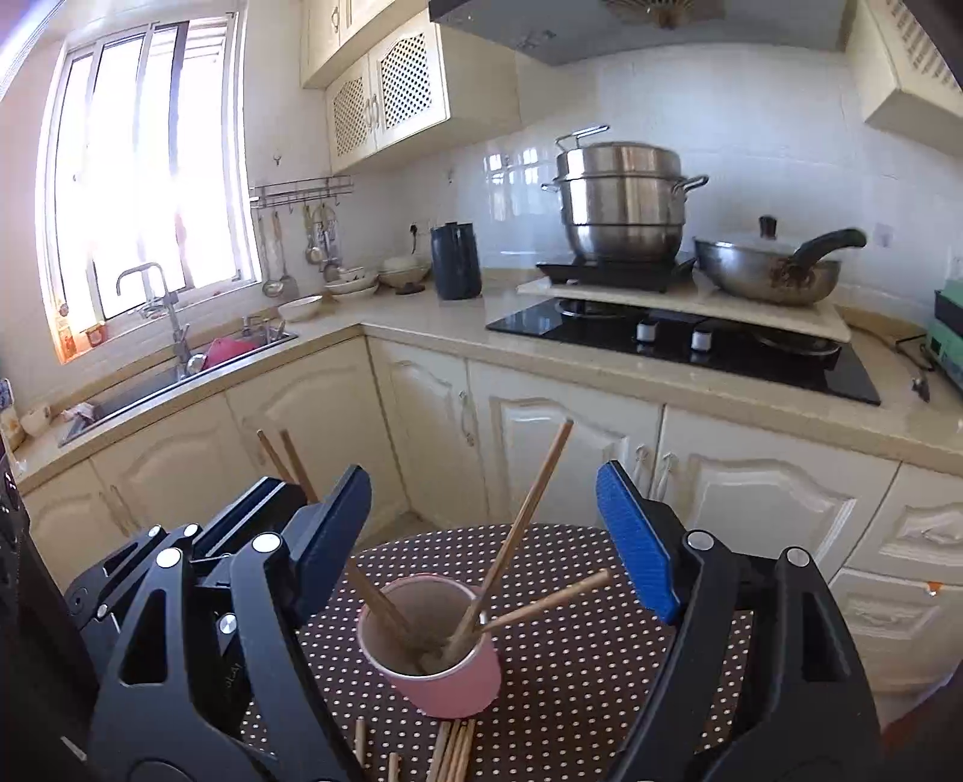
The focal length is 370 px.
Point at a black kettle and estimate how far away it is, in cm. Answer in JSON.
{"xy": [456, 270], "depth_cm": 107.0}
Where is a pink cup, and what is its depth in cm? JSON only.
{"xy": [429, 601], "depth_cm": 21.6}
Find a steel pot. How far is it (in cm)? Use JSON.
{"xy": [623, 191], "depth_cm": 60.6}
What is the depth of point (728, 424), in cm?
43.2
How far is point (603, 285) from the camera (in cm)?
67.9
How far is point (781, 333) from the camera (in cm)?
54.5
